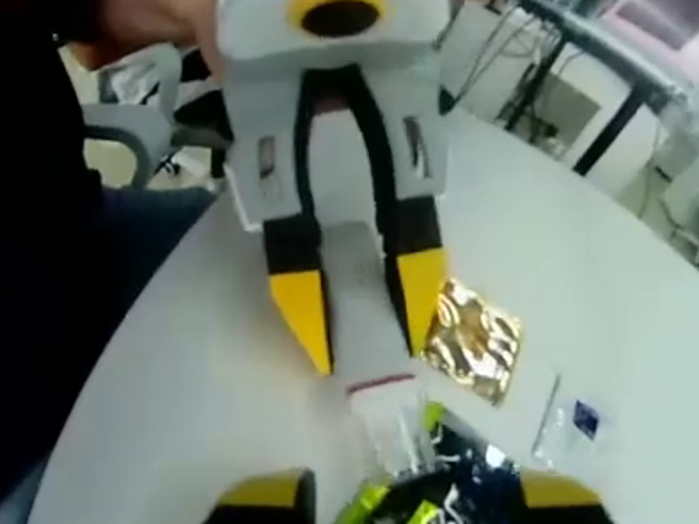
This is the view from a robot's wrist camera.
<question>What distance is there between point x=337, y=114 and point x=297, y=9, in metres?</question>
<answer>I'd say 0.244 metres.</answer>
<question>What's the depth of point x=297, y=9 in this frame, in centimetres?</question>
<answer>Point x=297, y=9 sits about 8.5 centimetres away.</answer>
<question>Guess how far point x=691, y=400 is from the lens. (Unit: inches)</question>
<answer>Around 8.5 inches.</answer>
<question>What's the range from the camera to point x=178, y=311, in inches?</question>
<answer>Maybe 6.6 inches.</answer>
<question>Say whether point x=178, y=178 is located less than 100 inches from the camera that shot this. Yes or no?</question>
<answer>yes</answer>
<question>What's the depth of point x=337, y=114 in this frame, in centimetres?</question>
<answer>It's roughly 32.0 centimetres from the lens.</answer>
